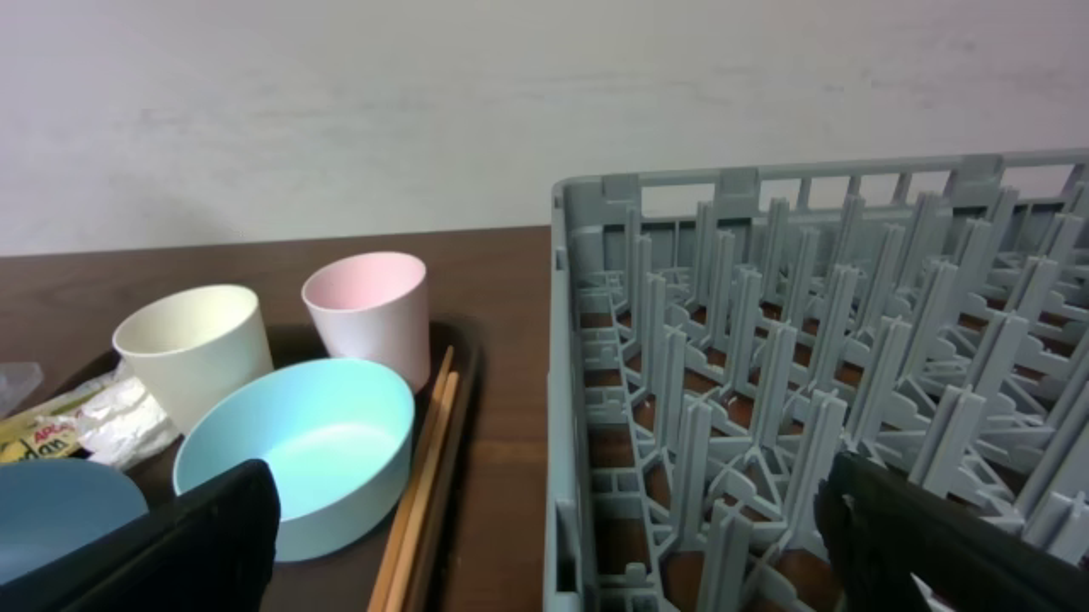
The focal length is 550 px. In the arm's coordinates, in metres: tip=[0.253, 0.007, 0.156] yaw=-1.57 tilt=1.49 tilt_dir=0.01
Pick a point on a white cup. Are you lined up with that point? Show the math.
White cup: at (188, 376)
Where the gripper would land if lowered straight down: below the image
Offset right in the image: about -0.204 m
Offset up in the image: about 0.176 m
Image right, in the arm's axes = (cos(yaw), sin(yaw)) = (cos(-1.57), sin(-1.57)) = (0.001, -1.000)
Image up, in the arm's axes = (-sin(yaw), cos(yaw)) = (1.000, 0.001)
Move = offset right * image right + offset up * image up = -0.204 * (0.001, -1.000) + 0.176 * (1.000, 0.001) = (0.176, 0.204) m
Target = tip + move = (0.253, 0.007) + (0.176, 0.204) = (0.429, 0.211) m
Length of the move = sqrt(0.176^2 + 0.204^2) = 0.269 m
Lined up (within 0.02 m)? 0.269 >= 0.02, so no
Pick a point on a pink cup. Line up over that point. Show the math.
Pink cup: at (383, 330)
Where the gripper would land if lowered straight down: below the image
Offset right in the image: about -0.104 m
Offset up in the image: about 0.214 m
Image right, in the arm's axes = (cos(yaw), sin(yaw)) = (cos(-1.57), sin(-1.57)) = (0.001, -1.000)
Image up, in the arm's axes = (-sin(yaw), cos(yaw)) = (1.000, 0.001)
Move = offset right * image right + offset up * image up = -0.104 * (0.001, -1.000) + 0.214 * (1.000, 0.001) = (0.214, 0.104) m
Target = tip + move = (0.253, 0.007) + (0.214, 0.104) = (0.467, 0.111) m
Length of the move = sqrt(0.214^2 + 0.104^2) = 0.238 m
Lined up before the move (within 0.02 m)? 0.238 >= 0.02, so no
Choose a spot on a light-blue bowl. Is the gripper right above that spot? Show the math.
Light-blue bowl: at (315, 419)
Where the gripper would land if lowered straight down: below the image
Offset right in the image: about -0.150 m
Offset up in the image: about 0.190 m
Image right, in the arm's axes = (cos(yaw), sin(yaw)) = (cos(-1.57), sin(-1.57)) = (0.001, -1.000)
Image up, in the arm's axes = (-sin(yaw), cos(yaw)) = (1.000, 0.001)
Move = offset right * image right + offset up * image up = -0.150 * (0.001, -1.000) + 0.190 * (1.000, 0.001) = (0.190, 0.150) m
Target = tip + move = (0.253, 0.007) + (0.190, 0.150) = (0.443, 0.157) m
Length of the move = sqrt(0.190^2 + 0.150^2) = 0.242 m
Lined up (within 0.02 m)? 0.242 >= 0.02, so no
